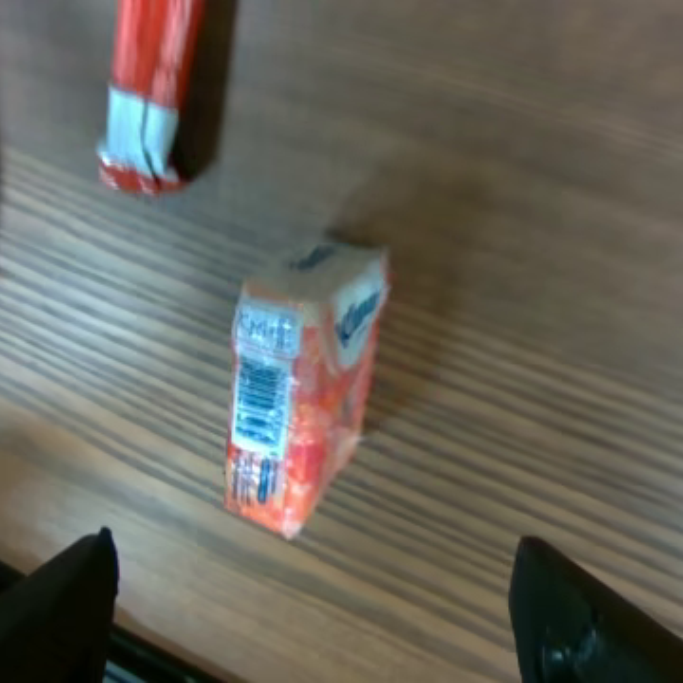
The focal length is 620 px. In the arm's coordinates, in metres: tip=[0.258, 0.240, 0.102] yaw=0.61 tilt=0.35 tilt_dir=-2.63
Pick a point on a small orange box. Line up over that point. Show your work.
Small orange box: pixel (304, 334)
Where the gripper would land: (435, 324)
Error right in the image: about -0.022 m
Error up in the image: about 0.013 m
Image right, in the arm's axes = (cos(yaw), sin(yaw)) = (cos(0.61), sin(0.61)) = (0.820, 0.573)
Image up, in the arm's axes = (-sin(yaw), cos(yaw)) = (-0.573, 0.820)
Move = error right * image right + error up * image up = -0.022 * (0.820, 0.573) + 0.013 * (-0.573, 0.820) = (-0.025, -0.002) m
Target = tip + move = (0.258, 0.240) + (-0.025, -0.002) = (0.233, 0.238) m
Distance to move = sqrt((-0.025)^2 + (-0.002)^2) = 0.025 m
Lined up to begin with (within 0.02 m)? 0.025 >= 0.02, so no
